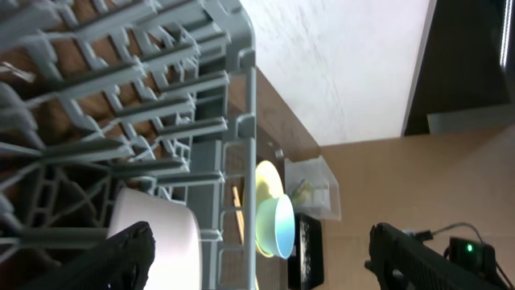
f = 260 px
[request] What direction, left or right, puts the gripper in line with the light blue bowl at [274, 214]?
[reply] Right, no doubt.
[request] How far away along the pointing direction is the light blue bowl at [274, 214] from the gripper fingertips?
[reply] 293 mm ahead.
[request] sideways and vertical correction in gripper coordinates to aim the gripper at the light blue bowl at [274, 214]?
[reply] It's 27 mm to the right and 244 mm down.
